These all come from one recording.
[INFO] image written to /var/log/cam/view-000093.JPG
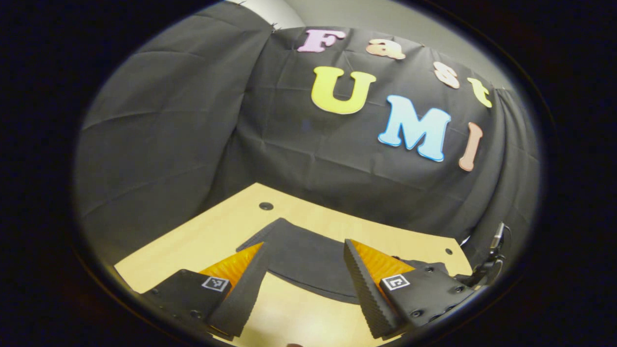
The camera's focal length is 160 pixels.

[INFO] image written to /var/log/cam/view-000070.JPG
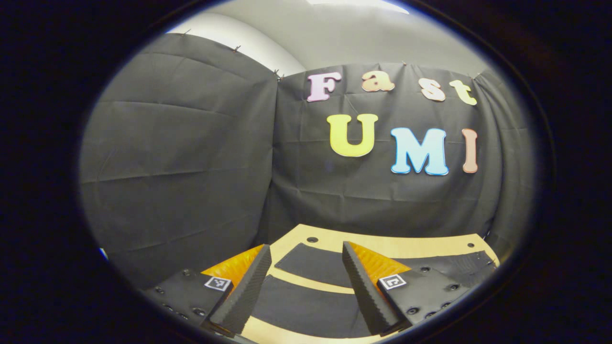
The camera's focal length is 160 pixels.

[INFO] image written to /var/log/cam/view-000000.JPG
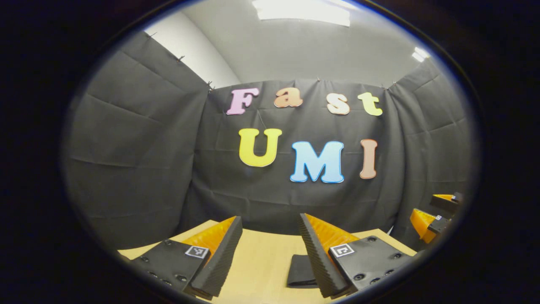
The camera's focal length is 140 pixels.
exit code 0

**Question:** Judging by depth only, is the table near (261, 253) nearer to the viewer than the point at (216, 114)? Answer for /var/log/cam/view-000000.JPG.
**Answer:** Yes.

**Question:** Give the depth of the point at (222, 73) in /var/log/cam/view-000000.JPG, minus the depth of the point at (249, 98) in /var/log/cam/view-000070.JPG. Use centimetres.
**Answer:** 96.5

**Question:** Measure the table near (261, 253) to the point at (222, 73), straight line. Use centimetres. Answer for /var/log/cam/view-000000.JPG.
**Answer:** 299.6

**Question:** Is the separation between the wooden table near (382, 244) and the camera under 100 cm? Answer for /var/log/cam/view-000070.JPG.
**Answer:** Yes.

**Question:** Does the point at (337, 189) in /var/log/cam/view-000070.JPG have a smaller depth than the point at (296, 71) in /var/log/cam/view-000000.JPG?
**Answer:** Yes.

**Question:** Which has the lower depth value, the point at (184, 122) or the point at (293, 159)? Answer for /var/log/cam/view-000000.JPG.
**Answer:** point at (293, 159)

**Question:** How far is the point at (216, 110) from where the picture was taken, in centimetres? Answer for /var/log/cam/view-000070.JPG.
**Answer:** 85.9

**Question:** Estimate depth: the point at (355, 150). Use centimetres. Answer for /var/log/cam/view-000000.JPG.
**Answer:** 95.4

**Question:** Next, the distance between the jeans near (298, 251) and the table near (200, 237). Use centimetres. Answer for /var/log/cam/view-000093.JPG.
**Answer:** 30.4

